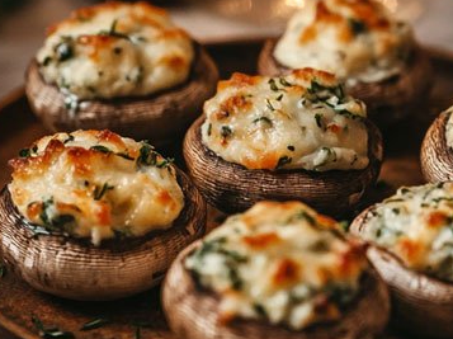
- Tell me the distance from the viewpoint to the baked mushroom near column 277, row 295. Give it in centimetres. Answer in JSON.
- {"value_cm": 52.1}
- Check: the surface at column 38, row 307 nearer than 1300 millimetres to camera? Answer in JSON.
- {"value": true}
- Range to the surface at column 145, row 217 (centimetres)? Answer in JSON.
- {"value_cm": 55.1}
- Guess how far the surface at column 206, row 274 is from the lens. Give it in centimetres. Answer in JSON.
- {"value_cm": 52.8}
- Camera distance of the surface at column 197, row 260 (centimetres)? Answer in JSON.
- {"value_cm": 53.2}
